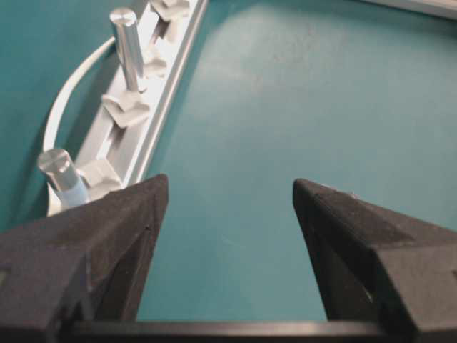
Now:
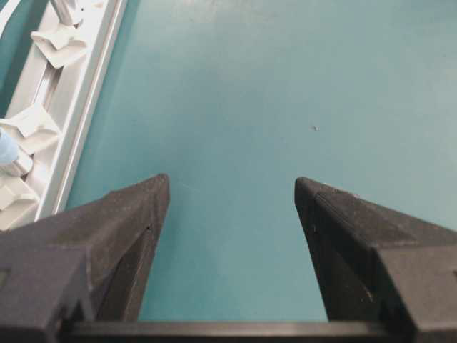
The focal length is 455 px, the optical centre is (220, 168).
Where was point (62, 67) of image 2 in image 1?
[126, 127]
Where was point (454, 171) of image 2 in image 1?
out of view
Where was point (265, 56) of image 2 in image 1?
[305, 126]
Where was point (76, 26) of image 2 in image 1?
[140, 93]
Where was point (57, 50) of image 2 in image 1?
[123, 112]
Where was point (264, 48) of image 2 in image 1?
[304, 120]
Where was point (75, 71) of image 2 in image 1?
[137, 131]
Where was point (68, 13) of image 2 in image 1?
[135, 81]
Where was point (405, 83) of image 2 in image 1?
[436, 156]
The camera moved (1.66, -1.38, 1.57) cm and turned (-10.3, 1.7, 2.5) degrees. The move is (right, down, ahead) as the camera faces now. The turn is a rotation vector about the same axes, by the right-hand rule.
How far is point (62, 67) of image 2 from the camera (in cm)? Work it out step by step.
Same point in image 1: (126, 127)
Lens distortion: small
Corrected for the turn = (126, 127) rotated by (10.3, -1.7, -2.5) degrees = (105, 46)
Disparity in x = 105 − 62 = 43 px
Pixels from centre = 105 − 220 = -115 px
Depth = (focal length × move right − pixels from centre × move ahead) ÷ disparity = (455 × 1.66 − (-115) × 1.57) ÷ 43 = (755.3 − (-180.55)) ÷ 43 = 935.85 ÷ 43 = 21.8 cm
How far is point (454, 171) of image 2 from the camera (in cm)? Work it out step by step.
Same point in image 1: out of view, so can't triangulate
Estimated depth ≈ 24.0 cm
